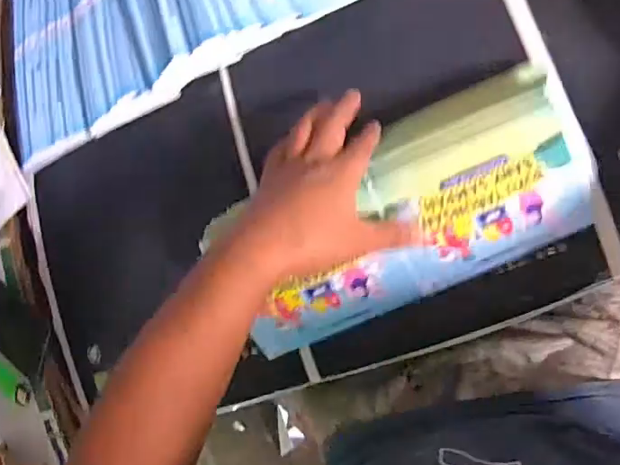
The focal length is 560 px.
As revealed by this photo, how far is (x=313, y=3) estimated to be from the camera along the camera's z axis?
47.1 cm

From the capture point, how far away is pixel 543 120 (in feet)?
1.263

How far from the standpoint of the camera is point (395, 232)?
1.284 feet

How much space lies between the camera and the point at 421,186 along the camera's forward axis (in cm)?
41.4

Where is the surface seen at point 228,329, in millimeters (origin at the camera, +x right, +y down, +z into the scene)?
(-52, 61, 346)

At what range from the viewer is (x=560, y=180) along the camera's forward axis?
39.9 centimetres

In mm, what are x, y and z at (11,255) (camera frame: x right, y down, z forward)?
(-344, 26, 566)

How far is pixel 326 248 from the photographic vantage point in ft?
1.199

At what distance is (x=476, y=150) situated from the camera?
400mm

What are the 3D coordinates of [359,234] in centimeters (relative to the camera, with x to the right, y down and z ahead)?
(3.4, 0.1, 38.1)

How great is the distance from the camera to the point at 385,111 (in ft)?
1.487

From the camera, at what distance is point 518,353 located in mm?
467
